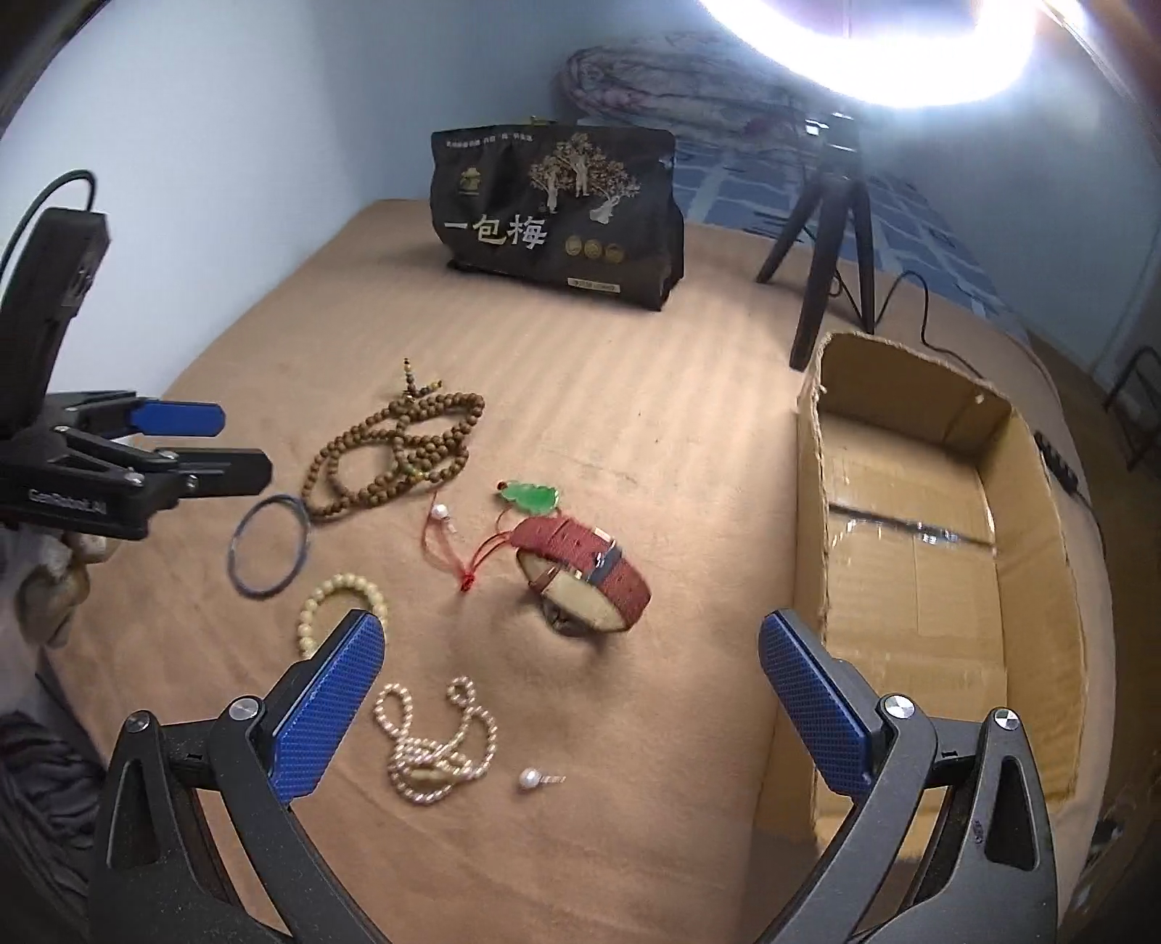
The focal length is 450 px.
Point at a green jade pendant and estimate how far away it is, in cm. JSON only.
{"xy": [534, 499], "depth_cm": 23.6}
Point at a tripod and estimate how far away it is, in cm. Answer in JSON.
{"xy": [840, 185], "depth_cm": 22.2}
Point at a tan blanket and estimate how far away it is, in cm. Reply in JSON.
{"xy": [659, 424], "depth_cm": 26.7}
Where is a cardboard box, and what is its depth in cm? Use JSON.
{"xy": [933, 575], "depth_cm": 18.6}
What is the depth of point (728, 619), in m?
0.194
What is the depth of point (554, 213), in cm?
32.2
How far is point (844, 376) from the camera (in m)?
0.235
